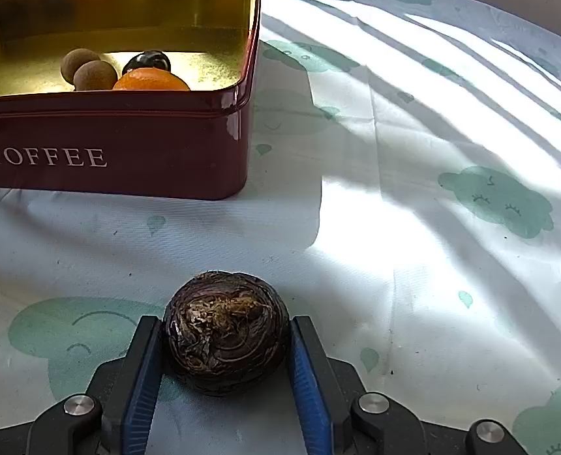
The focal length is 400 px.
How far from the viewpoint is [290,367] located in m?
0.115

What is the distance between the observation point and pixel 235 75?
23.1 cm

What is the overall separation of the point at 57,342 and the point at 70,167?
0.241 ft

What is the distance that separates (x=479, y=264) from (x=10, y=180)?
0.213 metres

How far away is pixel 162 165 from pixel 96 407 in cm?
10.1

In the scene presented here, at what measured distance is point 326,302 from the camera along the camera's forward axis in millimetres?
140

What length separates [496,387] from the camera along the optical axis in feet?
0.403

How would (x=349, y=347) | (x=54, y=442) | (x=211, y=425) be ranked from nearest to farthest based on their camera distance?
(x=54, y=442) → (x=211, y=425) → (x=349, y=347)

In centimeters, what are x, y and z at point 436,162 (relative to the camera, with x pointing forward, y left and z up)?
(19.8, -8.2, 3.3)

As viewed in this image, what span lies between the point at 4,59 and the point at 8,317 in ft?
0.773

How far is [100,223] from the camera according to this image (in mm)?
151

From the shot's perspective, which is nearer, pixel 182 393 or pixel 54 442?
pixel 54 442

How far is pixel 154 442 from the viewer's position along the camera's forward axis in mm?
102

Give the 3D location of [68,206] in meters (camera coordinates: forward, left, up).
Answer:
(0.154, 0.090, 0.009)

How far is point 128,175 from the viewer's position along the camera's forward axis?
0.504ft

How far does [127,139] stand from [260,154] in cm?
6.6

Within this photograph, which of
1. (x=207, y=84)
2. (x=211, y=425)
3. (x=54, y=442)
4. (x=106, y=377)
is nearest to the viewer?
(x=54, y=442)

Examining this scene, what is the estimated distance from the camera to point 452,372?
0.126 meters

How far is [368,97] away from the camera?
23.0cm

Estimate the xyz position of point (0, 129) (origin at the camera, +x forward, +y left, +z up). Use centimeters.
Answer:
(13.2, 11.3, 4.1)

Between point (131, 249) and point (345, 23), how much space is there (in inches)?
10.63

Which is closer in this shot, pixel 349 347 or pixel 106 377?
pixel 106 377

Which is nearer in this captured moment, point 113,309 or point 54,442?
point 54,442
